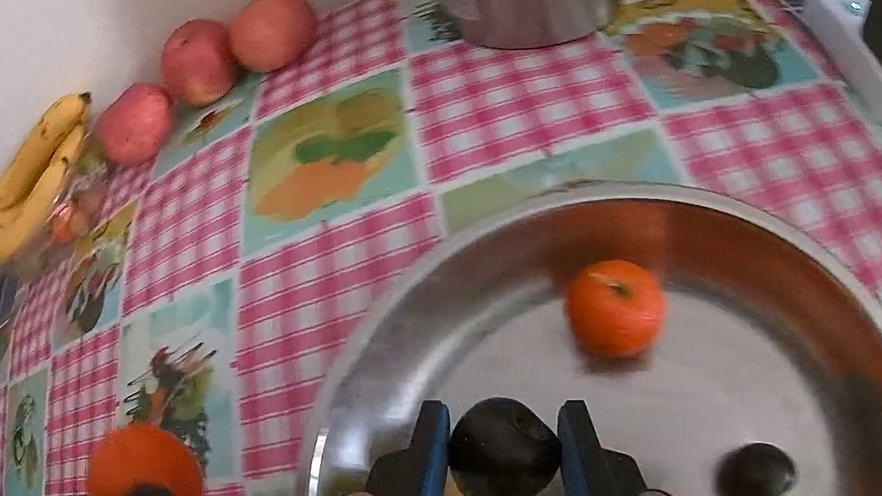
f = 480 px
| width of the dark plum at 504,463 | 2.7 centimeters |
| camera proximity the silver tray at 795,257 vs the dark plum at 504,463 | the dark plum |
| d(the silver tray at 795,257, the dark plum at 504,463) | 12.9 centimeters |
